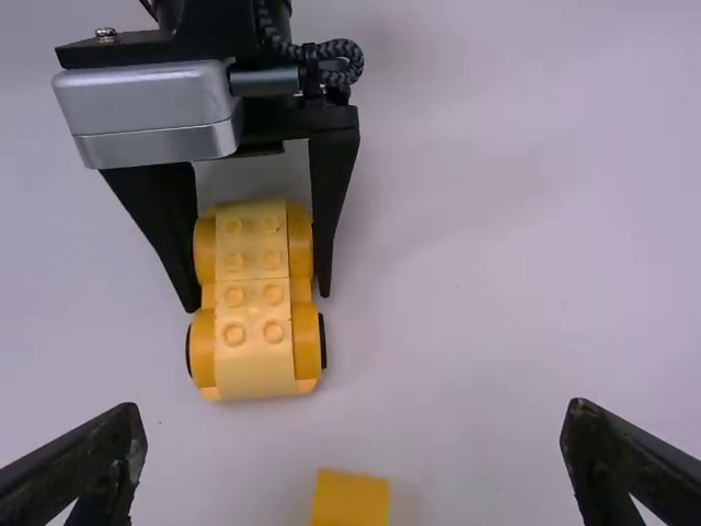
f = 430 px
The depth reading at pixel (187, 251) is 193 millimetres.
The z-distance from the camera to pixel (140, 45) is 119 millimetres.
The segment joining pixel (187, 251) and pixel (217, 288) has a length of 24 millimetres.
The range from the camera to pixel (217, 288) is 186 millimetres.
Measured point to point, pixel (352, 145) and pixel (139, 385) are 151 millimetres apart.
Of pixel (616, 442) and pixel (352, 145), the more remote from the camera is pixel (352, 145).
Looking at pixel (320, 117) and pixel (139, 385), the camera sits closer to pixel (320, 117).
